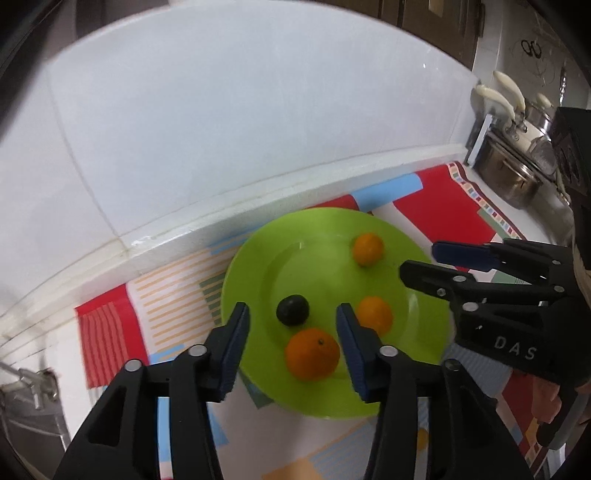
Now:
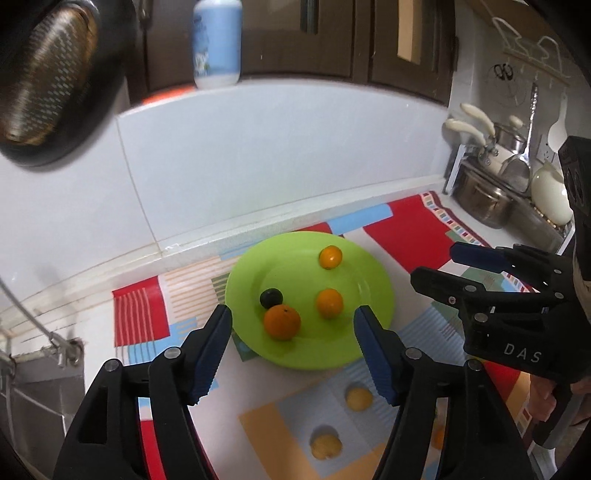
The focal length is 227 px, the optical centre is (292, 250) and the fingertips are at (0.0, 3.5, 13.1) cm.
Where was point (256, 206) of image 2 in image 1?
[256, 175]
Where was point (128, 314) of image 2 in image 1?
[96, 338]
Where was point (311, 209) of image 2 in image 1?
[331, 178]
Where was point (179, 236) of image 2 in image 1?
[150, 225]
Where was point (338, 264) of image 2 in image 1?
[380, 259]
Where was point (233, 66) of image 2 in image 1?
out of view
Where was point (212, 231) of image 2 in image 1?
[196, 213]
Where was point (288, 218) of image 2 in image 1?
[302, 190]
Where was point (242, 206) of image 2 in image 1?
[238, 176]
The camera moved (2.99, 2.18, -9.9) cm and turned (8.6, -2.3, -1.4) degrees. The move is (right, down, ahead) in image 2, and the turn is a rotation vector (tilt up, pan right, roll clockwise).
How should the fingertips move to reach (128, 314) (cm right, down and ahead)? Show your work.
Same point in image 1: (96, 338)
Lens distortion: too large to triangulate
Depth: about 24.7 cm
Right of the camera: about -23.0 cm
Down from the camera: about 8.9 cm
Offset = (right, down, depth) - fingertips = (-23.0, 8.9, 24.7) - (0.0, 3.5, 13.1) = (-23.0, 5.4, 11.6) cm
Would the fingertips close on that exact spot? no
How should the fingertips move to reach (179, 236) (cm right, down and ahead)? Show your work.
Same point in image 1: (150, 225)
Lens distortion: too large to triangulate
Depth: about 29.7 cm
Right of the camera: about -16.2 cm
Down from the camera: about -2.0 cm
Offset = (right, down, depth) - fingertips = (-16.2, -2.0, 29.7) - (0.0, 3.5, 13.1) = (-16.2, -5.5, 16.6) cm
Would the fingertips close on that exact spot? no
